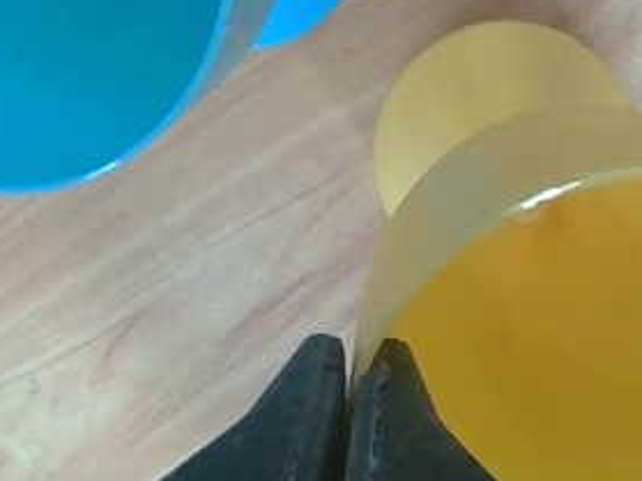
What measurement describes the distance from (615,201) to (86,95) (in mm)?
102

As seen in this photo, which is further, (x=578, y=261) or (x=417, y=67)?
(x=417, y=67)

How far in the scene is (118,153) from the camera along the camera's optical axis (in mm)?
156

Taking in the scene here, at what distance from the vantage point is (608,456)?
175 millimetres

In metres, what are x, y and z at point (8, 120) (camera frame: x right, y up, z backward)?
(-0.055, 0.021, -0.177)

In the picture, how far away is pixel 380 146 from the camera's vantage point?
27.8 cm

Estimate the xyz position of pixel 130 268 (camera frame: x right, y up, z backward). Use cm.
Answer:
(-6.5, -0.9, -34.4)

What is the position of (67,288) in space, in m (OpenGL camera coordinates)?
(-0.088, -0.017, -0.351)

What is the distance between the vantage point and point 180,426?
0.359m

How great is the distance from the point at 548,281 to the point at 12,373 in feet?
0.781

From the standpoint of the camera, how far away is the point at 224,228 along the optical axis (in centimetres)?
33.4

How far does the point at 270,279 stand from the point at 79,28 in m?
0.140

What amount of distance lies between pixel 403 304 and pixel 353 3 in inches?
7.76

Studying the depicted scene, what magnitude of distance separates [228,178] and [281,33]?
0.169ft

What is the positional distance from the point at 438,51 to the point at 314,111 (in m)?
0.060

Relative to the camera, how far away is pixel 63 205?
342 mm

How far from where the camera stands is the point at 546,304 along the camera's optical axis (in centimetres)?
18.8

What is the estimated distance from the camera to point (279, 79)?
316mm

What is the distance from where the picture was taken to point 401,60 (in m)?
0.308
